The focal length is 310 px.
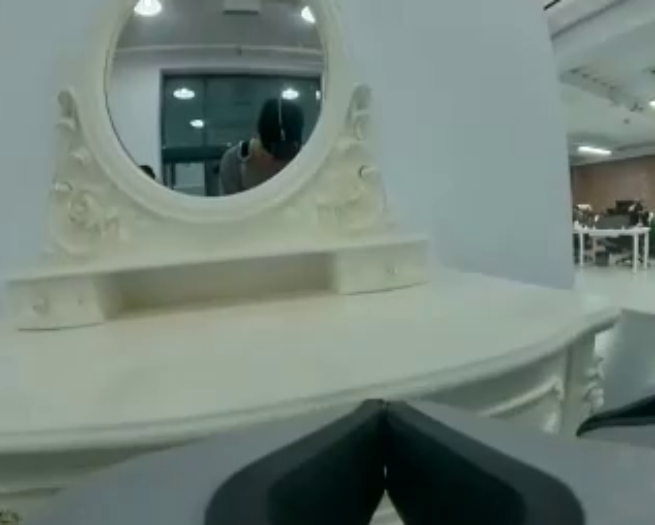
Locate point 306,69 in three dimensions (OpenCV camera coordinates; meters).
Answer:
(-0.056, -0.414, 0.612)

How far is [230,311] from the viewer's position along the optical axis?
488mm

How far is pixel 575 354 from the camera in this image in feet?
0.998

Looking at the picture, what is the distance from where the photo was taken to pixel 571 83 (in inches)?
107.95

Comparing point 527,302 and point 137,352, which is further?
point 527,302

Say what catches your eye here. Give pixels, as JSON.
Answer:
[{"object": "oval mirror", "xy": [220, 81]}]

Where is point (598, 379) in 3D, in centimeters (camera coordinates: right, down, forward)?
(35.6, 16.5, 31.2)

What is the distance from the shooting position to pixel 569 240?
2.748 ft

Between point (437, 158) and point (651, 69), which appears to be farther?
point (651, 69)

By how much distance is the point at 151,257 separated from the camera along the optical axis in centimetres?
47.5

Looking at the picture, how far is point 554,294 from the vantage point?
1.267 ft

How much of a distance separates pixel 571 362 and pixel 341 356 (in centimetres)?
28.7

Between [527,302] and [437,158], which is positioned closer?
[527,302]

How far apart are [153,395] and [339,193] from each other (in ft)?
1.564

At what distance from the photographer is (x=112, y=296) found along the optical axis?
468mm

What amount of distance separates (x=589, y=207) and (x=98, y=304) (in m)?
6.822

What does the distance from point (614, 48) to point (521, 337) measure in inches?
151.90

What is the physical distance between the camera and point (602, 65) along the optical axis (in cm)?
238.4
